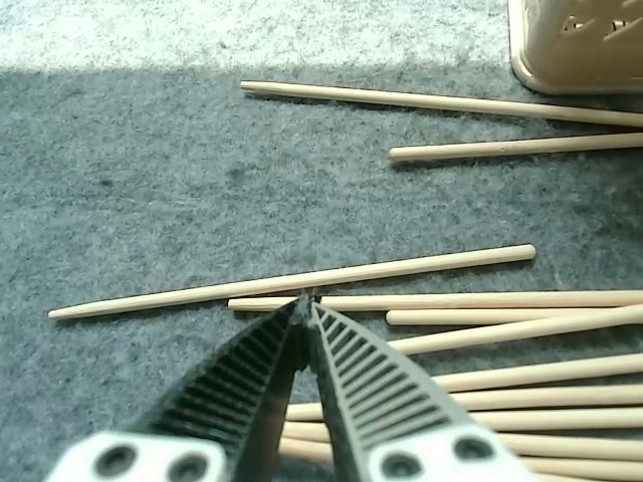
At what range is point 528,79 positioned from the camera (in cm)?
19.9

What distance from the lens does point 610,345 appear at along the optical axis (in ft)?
0.51

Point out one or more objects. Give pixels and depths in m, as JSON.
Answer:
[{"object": "carpet", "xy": [130, 181], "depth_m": 0.211}]

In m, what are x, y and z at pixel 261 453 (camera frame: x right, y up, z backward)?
(-0.011, -0.041, -0.088)

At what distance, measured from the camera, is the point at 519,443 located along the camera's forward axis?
5.62 inches

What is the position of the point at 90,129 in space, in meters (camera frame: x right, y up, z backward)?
(-0.115, 0.055, -0.227)

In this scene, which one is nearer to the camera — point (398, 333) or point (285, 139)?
point (398, 333)

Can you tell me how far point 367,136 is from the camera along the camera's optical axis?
20.3 cm

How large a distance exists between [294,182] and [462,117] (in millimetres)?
79

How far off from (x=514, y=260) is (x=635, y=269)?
0.135ft

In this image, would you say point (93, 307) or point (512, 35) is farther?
point (512, 35)

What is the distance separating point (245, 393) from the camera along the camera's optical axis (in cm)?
9.3

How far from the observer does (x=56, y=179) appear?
0.22 m

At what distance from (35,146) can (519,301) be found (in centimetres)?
23.4

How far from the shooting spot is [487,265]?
17.2cm

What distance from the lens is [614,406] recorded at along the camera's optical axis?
14.7cm

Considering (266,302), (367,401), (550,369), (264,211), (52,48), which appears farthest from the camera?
(52,48)

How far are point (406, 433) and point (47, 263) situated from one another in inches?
7.14
